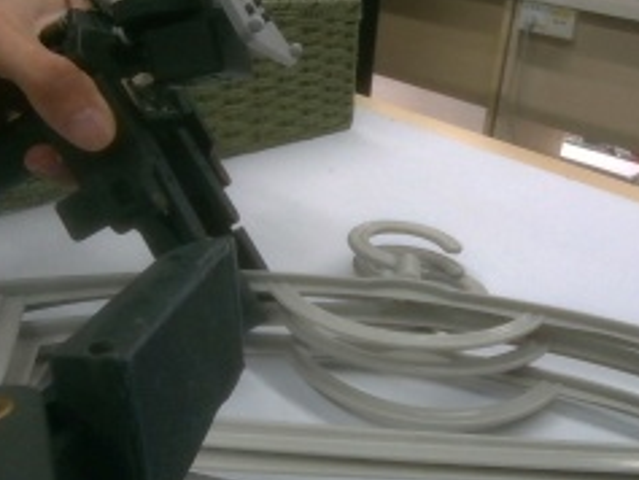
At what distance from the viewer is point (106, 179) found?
0.223 m

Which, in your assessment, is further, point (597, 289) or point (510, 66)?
point (510, 66)

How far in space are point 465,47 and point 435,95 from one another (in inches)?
9.92

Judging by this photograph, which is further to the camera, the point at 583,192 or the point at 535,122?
the point at 535,122

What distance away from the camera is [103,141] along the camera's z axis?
0.223 metres

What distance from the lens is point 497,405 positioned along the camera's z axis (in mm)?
237

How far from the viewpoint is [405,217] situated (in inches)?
15.89

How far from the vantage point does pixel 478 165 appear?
19.47 inches

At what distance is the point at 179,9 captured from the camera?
227 millimetres

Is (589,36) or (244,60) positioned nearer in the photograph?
(244,60)

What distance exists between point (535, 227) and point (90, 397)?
1.214ft

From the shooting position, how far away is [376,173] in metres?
0.469

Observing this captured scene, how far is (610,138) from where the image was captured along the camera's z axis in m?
1.406

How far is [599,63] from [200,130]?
4.480 feet

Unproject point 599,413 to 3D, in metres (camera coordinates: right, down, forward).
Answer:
(0.122, 0.076, 0.240)

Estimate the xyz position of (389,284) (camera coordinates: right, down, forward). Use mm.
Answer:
(31, 19, 255)

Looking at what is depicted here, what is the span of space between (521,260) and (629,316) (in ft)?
0.242

